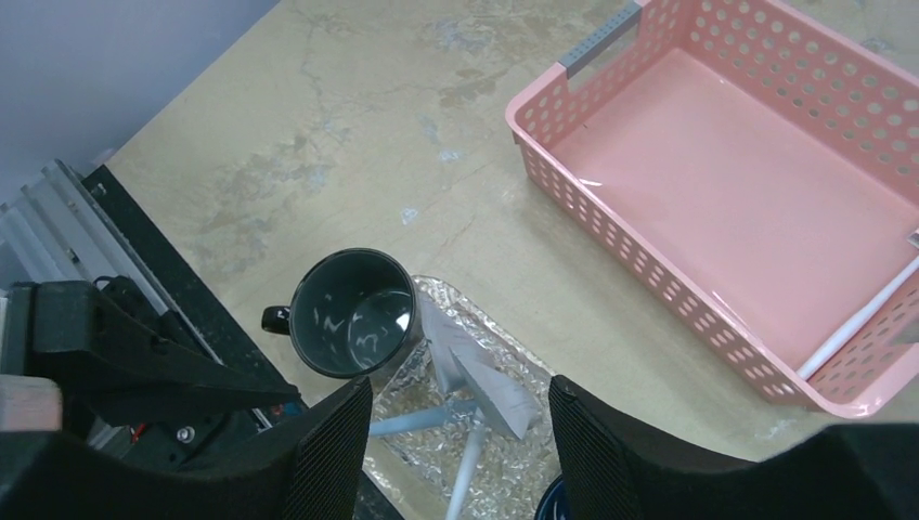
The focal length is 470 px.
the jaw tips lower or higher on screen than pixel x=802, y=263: lower
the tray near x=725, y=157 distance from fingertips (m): 0.356
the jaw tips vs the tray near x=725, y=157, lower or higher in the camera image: lower
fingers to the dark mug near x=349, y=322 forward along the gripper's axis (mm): 178
